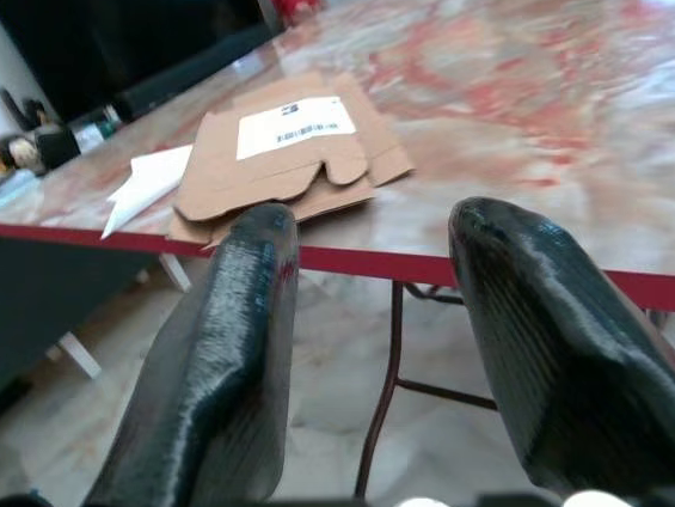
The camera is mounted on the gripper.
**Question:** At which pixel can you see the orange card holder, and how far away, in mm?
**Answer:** not in view

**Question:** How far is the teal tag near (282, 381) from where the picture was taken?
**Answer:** not in the image

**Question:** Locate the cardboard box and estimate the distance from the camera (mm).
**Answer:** (290, 158), 335 millimetres

